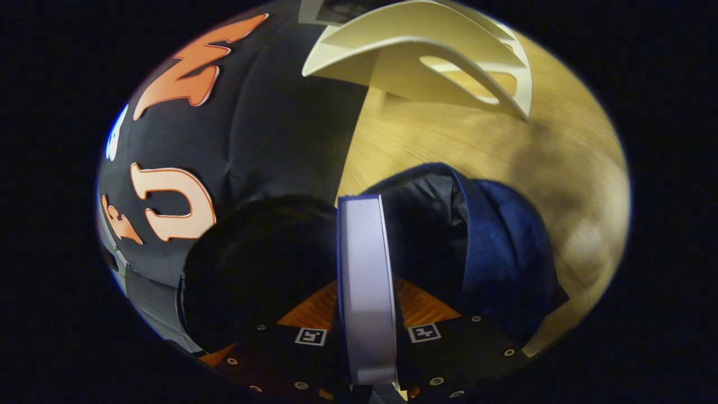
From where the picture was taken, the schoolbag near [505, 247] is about 100 millimeters away.
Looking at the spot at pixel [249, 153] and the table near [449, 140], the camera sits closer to the table near [449, 140].
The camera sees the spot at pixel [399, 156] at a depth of 272 millimeters.
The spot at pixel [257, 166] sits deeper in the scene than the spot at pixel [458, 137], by 203 millimeters.
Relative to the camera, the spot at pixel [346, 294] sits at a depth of 95 millimeters.
